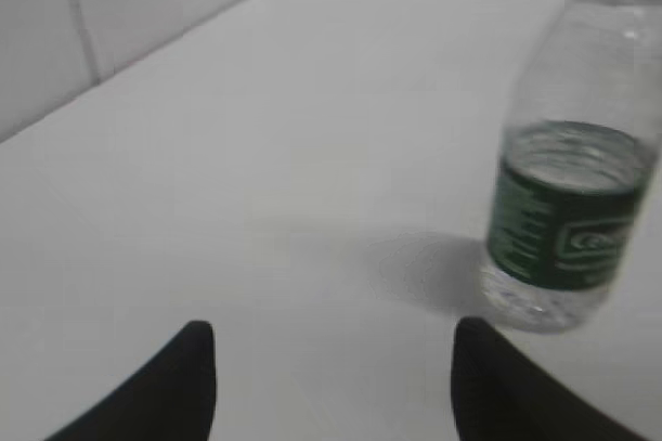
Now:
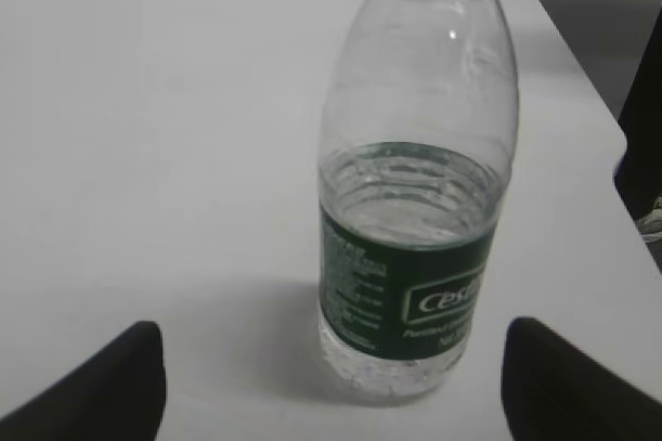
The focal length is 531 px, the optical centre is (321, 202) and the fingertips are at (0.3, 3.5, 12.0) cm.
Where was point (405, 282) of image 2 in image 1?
[565, 219]
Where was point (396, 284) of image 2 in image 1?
[556, 221]
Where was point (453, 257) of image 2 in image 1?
[609, 203]
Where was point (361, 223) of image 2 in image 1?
[535, 173]
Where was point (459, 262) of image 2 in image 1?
[613, 209]
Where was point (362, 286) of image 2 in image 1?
[527, 223]
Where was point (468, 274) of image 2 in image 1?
[619, 221]
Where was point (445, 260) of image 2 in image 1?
[602, 205]
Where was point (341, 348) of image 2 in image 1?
[500, 280]
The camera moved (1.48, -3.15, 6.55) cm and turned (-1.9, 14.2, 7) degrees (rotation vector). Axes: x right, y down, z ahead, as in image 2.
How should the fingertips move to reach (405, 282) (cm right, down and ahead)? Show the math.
Match in image 1: (565, 219)
Lens distortion: small
Without the rotation = (565, 219) rotated by (1.9, -14.2, -7) degrees = (419, 181)
Disparity in y = 181 - 282 = -101 px
Pixels from centre = 181 - 202 = -21 px
Depth = (focal length * move down - pixels from centre * move ahead) / disparity = (531 * (-3.15) - (-21) * 6.55) / (-101) = (-1672.65 - (-137.55)) / (-101) = -1535.1 / (-101) = 15.2 cm
Right of the camera = (x - centre x) * depth / focal length = (405 - 321) * 15.2 / 531 = 2.4 cm
Down from the camera = (y - centre y) * depth / focal length = (282 - 202) * 15.2 / 531 = 2.3 cm
From the fingertips = (right, down, depth) - fingertips = (2.4, 2.3, 15.2) - (0.3, 3.5, 12.0) = (2.1, -1.2, 3.2) cm
Between the fingers? no
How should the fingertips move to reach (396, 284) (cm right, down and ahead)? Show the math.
Match in image 1: (556, 221)
Lens distortion: small
Without the rotation = (556, 221) rotated by (1.9, -14.2, -7) degrees = (411, 184)
Disparity in y = 184 - 284 = -100 px
Pixels from centre = 184 - 202 = -18 px
Depth = (focal length * move down - pixels from centre * move ahead) / disparity = (531 * (-3.15) - (-18) * 6.55) / (-100) = (-1672.65 - (-117.9)) / (-100) = -1554.75 / (-100) = 15.5 cm
Right of the camera = (x - centre x) * depth / focal length = (396 - 321) * 15.5 / 531 = 2.2 cm
Down from the camera = (y - centre y) * depth / focal length = (284 - 202) * 15.5 / 531 = 2.4 cm
From the fingertips = (right, down, depth) - fingertips = (2.2, 2.4, 15.5) - (0.3, 3.5, 12.0) = (1.9, -1.1, 3.5) cm
Between the fingers? no
